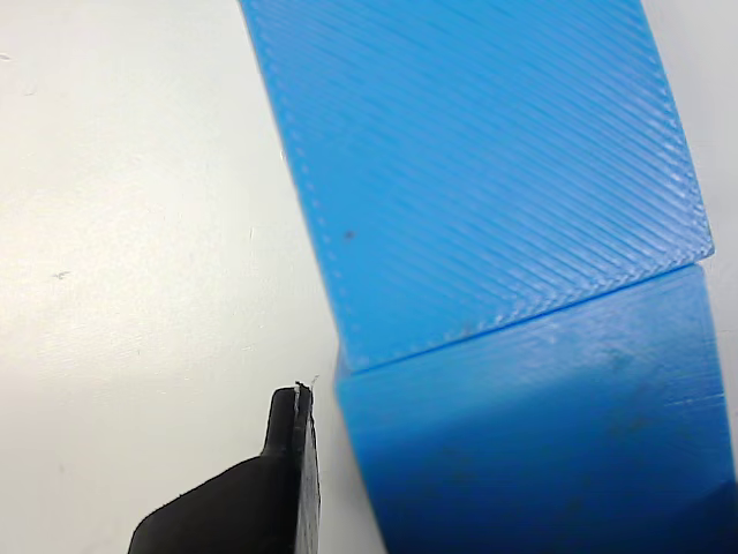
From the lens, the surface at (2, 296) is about 15.7 cm away.
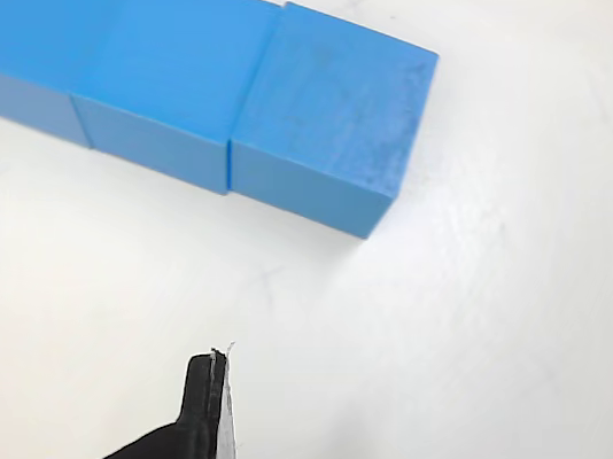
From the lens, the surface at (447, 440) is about 26.1 cm away.
